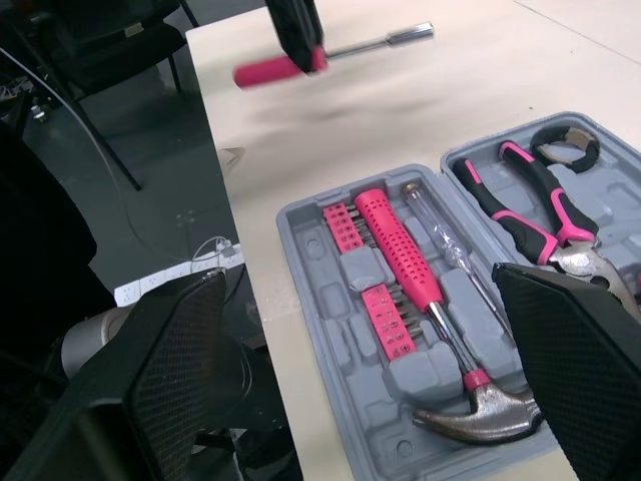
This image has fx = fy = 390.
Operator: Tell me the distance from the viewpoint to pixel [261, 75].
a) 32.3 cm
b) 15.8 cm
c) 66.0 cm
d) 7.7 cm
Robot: a) 32.3 cm
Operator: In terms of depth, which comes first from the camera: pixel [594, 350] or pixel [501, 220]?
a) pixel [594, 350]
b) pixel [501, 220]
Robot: a) pixel [594, 350]
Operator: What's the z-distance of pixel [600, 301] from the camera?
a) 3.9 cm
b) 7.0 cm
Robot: b) 7.0 cm
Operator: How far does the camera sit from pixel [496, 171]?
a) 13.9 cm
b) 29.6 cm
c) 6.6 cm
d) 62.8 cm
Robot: b) 29.6 cm
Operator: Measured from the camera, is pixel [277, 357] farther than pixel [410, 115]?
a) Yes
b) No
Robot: b) No
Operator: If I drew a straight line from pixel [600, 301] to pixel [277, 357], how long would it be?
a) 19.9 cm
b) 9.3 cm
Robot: a) 19.9 cm
